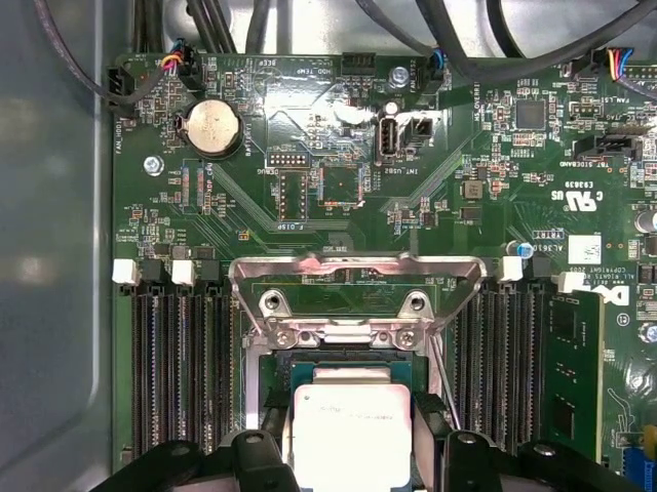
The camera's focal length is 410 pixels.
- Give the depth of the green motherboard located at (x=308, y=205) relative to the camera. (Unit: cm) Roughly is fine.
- 16 cm
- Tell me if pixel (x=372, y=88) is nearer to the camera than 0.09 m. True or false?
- false
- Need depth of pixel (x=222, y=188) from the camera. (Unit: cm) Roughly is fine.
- 16 cm
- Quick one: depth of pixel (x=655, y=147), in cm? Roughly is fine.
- 16 cm
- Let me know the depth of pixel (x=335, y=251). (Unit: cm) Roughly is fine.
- 16 cm
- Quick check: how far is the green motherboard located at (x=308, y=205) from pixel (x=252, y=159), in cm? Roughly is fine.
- 3 cm
